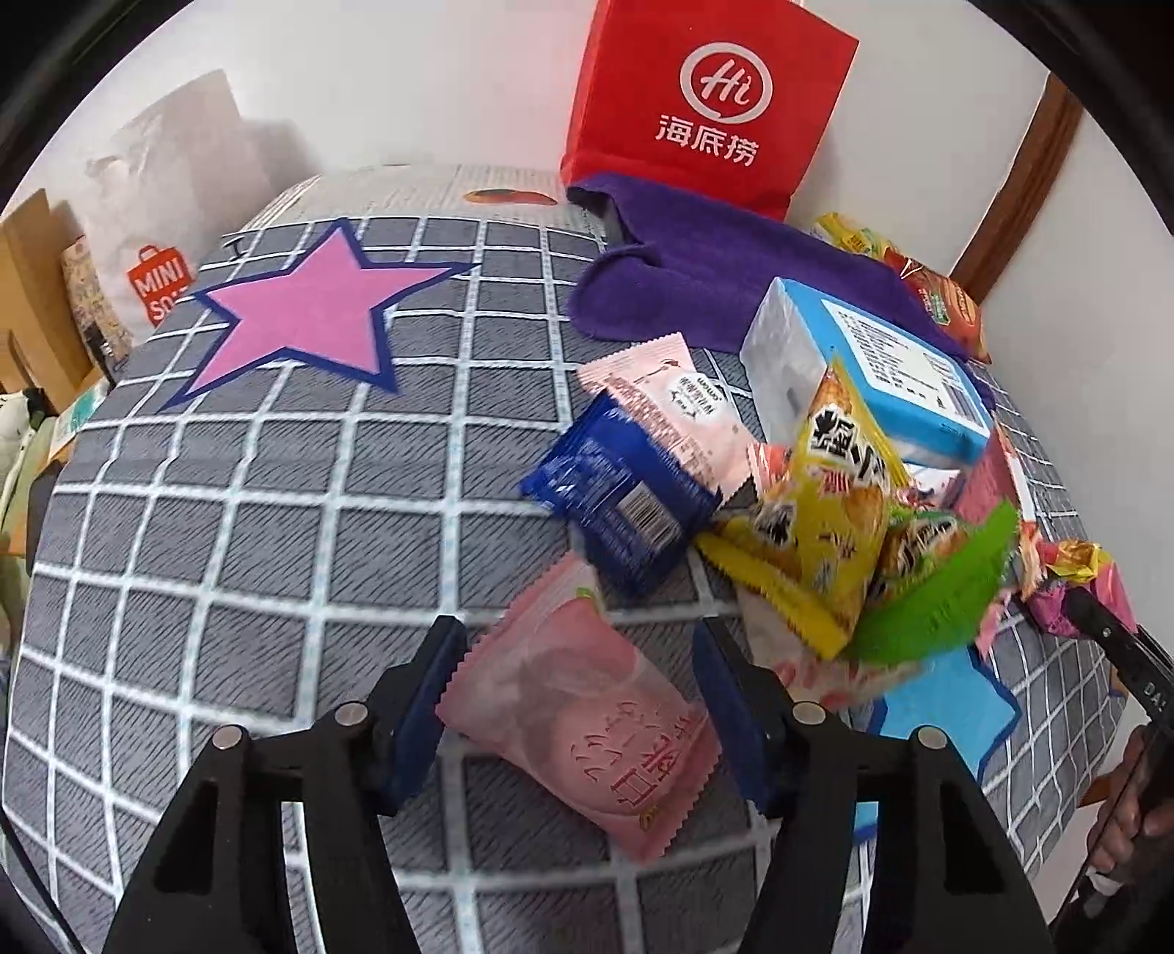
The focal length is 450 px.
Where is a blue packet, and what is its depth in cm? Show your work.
Pixel: (637, 508)
Opposite edges: (557, 439), (682, 553)
Size in the image = sqrt((682 - 557)**2 + (553 - 439)**2) = 169 px
True size ~ 5.8 cm
Depth = focal length * true size / size in the image = 450 * 5.8 / 169 = 15.4 cm
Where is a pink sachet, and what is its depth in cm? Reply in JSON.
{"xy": [572, 733], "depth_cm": 9.8}
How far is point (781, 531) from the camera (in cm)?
12.7
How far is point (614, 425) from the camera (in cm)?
15.3
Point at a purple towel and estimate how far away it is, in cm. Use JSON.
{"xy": [698, 266], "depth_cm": 28.9}
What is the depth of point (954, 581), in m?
0.095
